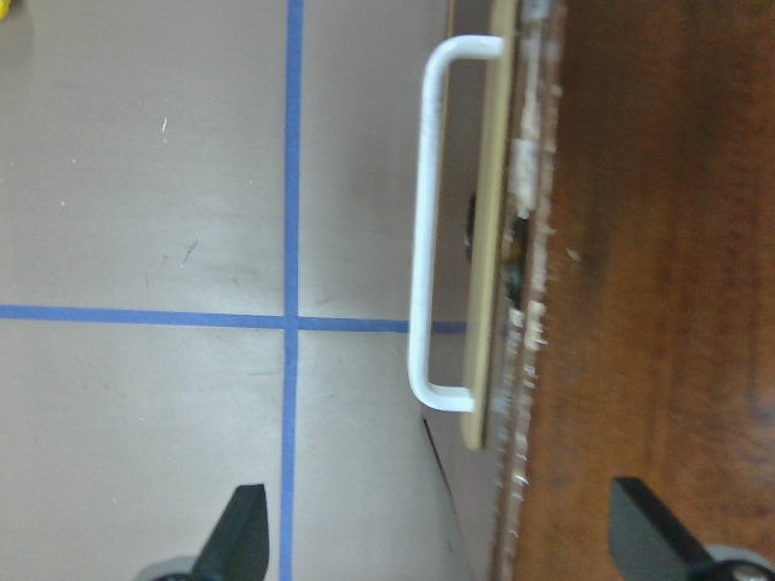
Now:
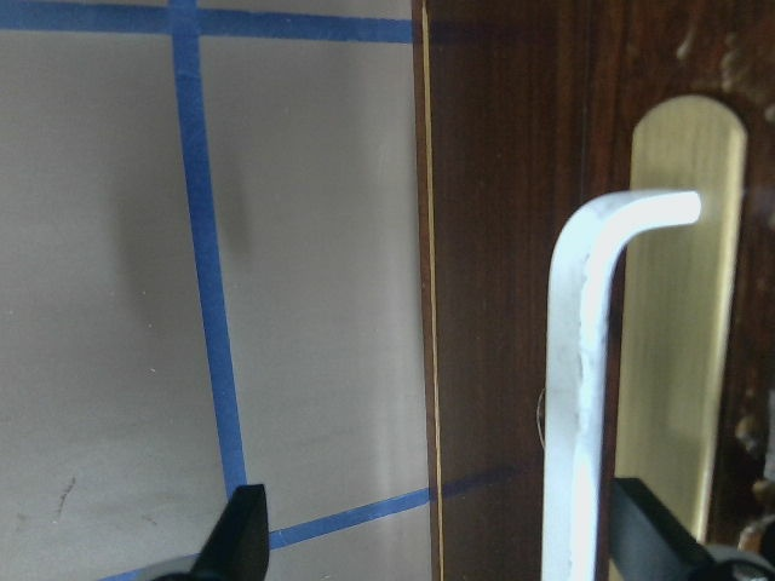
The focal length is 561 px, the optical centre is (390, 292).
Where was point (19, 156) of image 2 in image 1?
[198, 35]
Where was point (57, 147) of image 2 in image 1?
[218, 32]
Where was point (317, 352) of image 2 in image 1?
[356, 195]
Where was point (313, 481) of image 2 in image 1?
[342, 288]
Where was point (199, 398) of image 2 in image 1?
[276, 208]
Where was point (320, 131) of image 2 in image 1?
[377, 41]
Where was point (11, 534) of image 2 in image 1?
[158, 266]
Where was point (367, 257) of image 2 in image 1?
[400, 134]
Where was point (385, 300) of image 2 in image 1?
[409, 168]
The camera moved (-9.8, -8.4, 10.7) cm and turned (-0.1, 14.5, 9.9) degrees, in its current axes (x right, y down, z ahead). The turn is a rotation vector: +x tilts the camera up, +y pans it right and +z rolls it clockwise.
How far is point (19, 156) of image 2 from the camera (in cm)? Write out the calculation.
Same point in image 1: (198, 35)
Lens distortion: small
Without the rotation = (198, 35) rotated by (0.1, -14.5, -9.9) degrees = (-30, 52)
Disparity in y = 52 − 156 = -104 px
Pixels from centre = 52 − 292 = -240 px
Depth = (focal length × move down − pixels from centre × move ahead) ÷ disparity = (561 × (-8.4) − (-240) × 10.7) ÷ (-104) = (-4712.4 − (-2568)) ÷ (-104) = -2144.4 ÷ (-104) = 20.6 cm
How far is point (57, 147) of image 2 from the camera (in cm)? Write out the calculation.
Same point in image 1: (218, 32)
Lens distortion: small
Without the rotation = (218, 32) rotated by (0.1, -14.5, -9.9) degrees = (-5, 47)
Disparity in y = 47 − 147 = -100 px
Pixels from centre = 47 − 292 = -245 px
Depth = (focal length × move down − pixels from centre × move ahead) ÷ disparity = (561 × (-8.4) − (-245) × 10.7) ÷ (-100) = (-4712.4 − (-2621.5)) ÷ (-100) = -2090.9 ÷ (-100) = 20.9 cm
